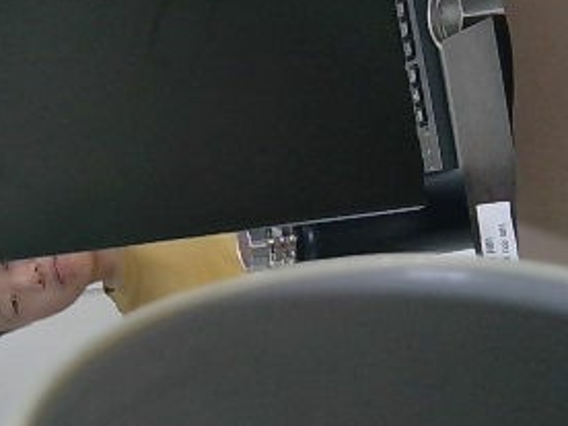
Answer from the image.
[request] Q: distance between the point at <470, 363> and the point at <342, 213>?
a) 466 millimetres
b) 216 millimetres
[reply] a) 466 millimetres
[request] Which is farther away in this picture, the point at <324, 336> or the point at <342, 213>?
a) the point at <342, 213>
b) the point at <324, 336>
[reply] a) the point at <342, 213>
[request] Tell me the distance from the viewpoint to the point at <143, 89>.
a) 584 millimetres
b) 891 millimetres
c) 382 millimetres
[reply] a) 584 millimetres
